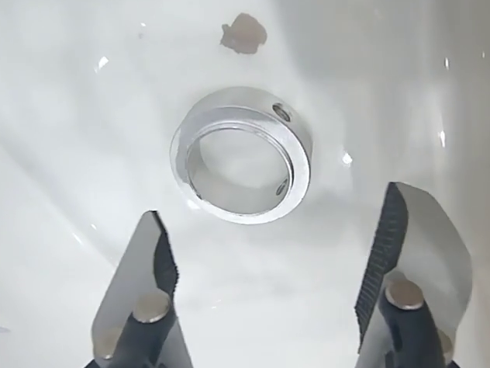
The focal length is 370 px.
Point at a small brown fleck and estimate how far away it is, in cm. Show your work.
Location: (243, 35)
Endpoints: (229, 48), (257, 21)
Size in pixels = √((257 - 229)² + (48 - 21)²) = 39 px
Actual size ≈ 1.3 cm
Depth = focal length · actual size / size in pixels = 370 · 1.3 / 39 = 12.3 cm
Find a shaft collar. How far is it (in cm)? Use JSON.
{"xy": [244, 106], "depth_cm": 13.1}
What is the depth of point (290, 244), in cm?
17.6
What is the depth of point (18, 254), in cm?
20.5
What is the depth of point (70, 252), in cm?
19.9
